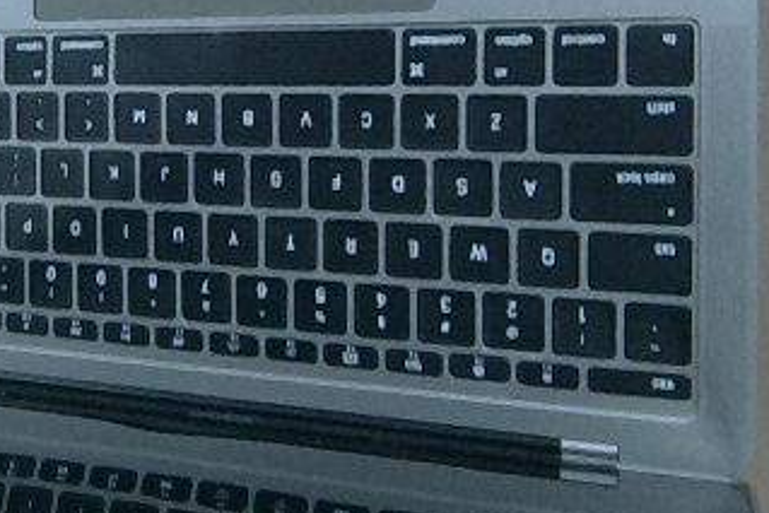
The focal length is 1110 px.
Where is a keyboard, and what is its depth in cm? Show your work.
Location: (442, 208)
Opposite edges: (283, 30), (283, 372)
Span in the image = 372 - 30 = 342 px
Actual span ~ 10.5 cm
Depth = focal length * actual span / span in the image = 1110 * 10.5 / 342 = 34.1 cm
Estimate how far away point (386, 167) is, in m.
0.33
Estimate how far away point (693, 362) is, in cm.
29.6
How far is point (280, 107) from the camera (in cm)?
33.9
